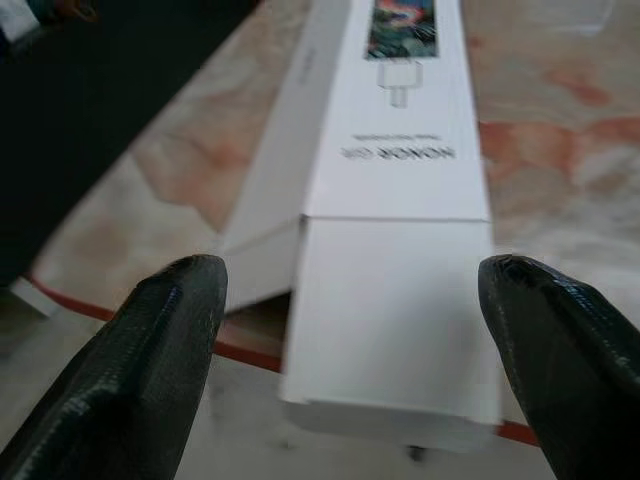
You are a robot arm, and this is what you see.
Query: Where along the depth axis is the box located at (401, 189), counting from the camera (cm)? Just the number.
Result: 13.9
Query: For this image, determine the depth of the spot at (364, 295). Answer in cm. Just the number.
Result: 11.2
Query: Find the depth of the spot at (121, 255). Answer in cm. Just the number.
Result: 19.1
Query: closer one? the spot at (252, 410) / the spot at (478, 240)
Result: spot at (478, 240)
